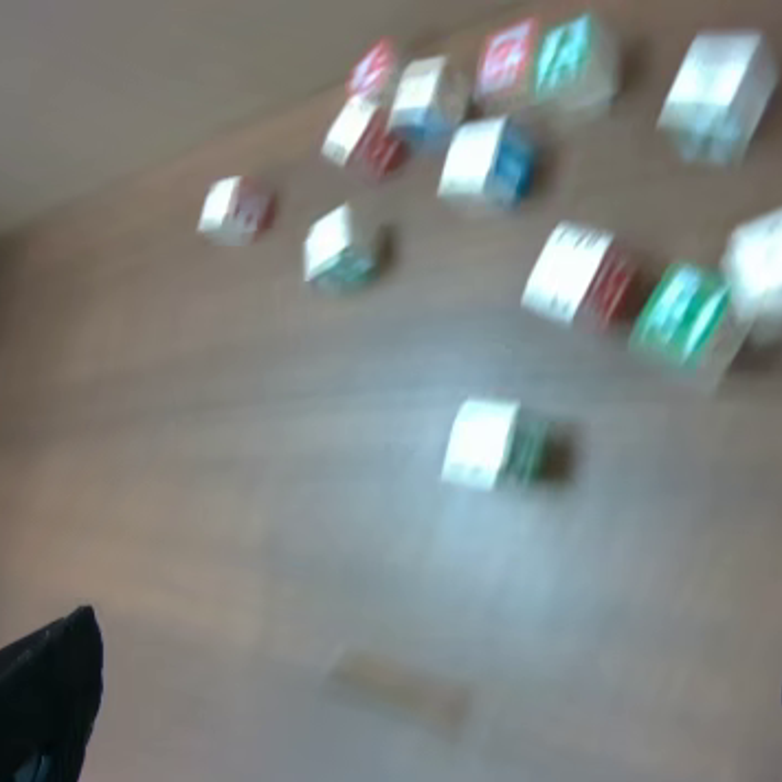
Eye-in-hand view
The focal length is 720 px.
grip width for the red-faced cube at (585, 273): 1.7 in
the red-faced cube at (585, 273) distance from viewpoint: 12.1 in
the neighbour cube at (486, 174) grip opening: 1.8 in
